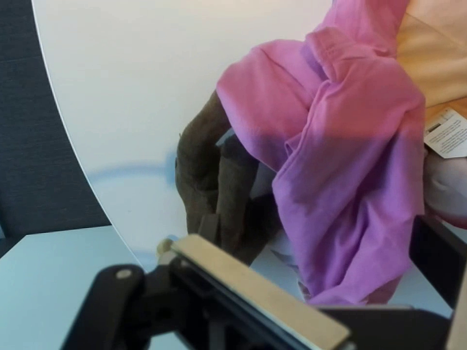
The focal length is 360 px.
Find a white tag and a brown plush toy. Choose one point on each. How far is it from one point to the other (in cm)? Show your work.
White tag: pixel (455, 135), depth ≈ 26.7 cm
Brown plush toy: pixel (197, 165), depth ≈ 27.0 cm
Offset across the image ≈ 19.5 cm
Depth offset = 27.0 − 26.7 = 0.3 cm
Distance = √(offset across the image² + depth offset²) = √(19.5² + 0.3²) = 19.5 cm
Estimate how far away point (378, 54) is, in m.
0.223
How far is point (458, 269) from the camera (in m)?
0.127
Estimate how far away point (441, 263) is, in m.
0.138
